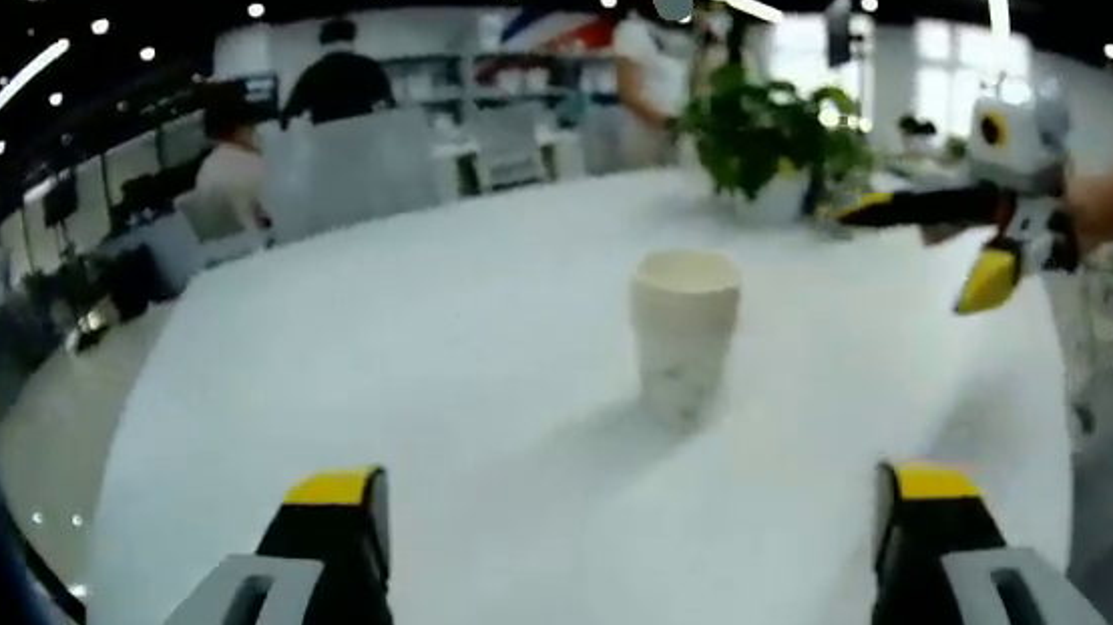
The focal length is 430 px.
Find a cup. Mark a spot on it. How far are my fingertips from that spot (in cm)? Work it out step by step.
Where the fingertips would meet: at (607, 454), depth: about 12.4 cm
Cup: at (686, 292), depth: about 23.7 cm
Forward = object depth - fingertip depth = 23.7 - 12.4 = 11.3 cm
Right of the fingertips: about 4.2 cm
Down from the fingertips: about -4.9 cm
Distance = sqrt(forward^2 + right^2 + down^2) = sqrt(11.3^2 + 4.2^2 + (-4.9)^2) = 13.0 cm
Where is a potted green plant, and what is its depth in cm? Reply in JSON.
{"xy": [770, 141], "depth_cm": 66.4}
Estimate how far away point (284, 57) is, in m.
3.115
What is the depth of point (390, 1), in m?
3.582
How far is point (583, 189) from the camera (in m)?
1.084
